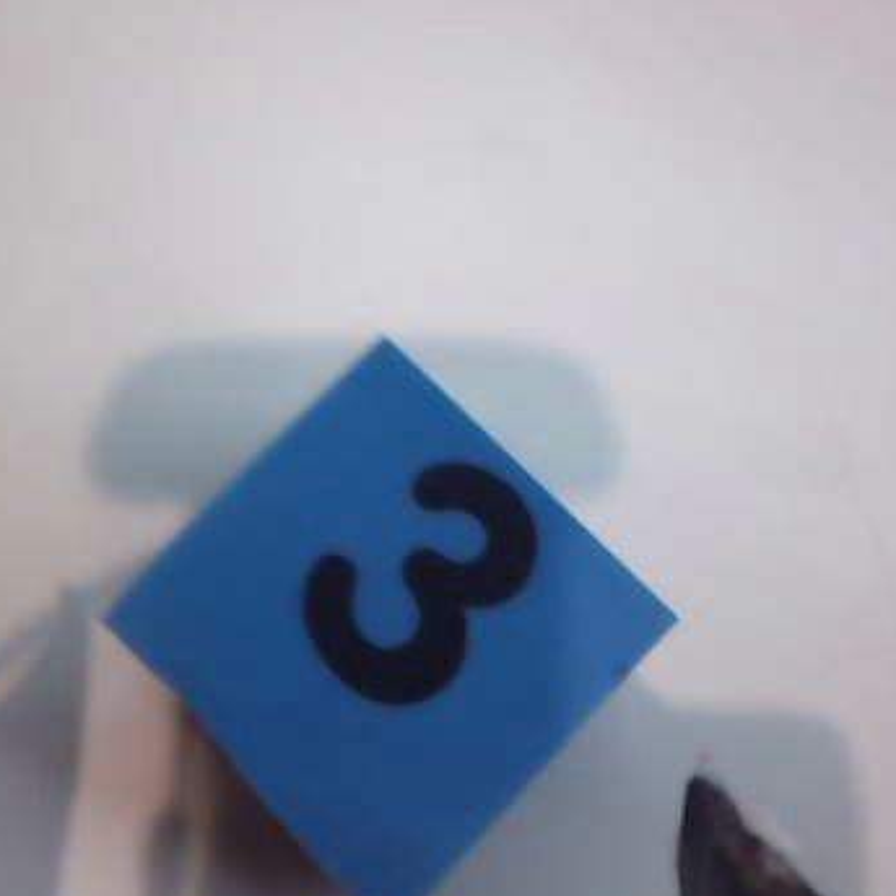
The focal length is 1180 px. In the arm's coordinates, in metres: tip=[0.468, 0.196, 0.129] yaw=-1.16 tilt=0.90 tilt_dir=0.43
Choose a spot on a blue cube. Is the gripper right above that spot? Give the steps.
Blue cube: at (396, 627)
Spot straight below the gripper: (287, 796)
Offset right in the image ~ 0.012 m
Offset up in the image ~ 0.019 m
Image right, in the arm's axes = (cos(yaw), sin(yaw)) = (cos(-1.16), sin(-1.16)) = (0.399, -0.917)
Image up, in the arm's axes = (-sin(yaw), cos(yaw)) = (0.917, 0.399)
Move = offset right * image right + offset up * image up = 0.012 * (0.399, -0.917) + 0.019 * (0.917, 0.399) = (0.022, -0.003) m
Goal = tip + move = (0.468, 0.196) + (0.022, -0.003) = (0.490, 0.193) m
Distance to move = sqrt(0.022**2 + (-0.003)**2) = 0.022 m
Lined up (within 0.02 m)? 0.022 >= 0.02, so no
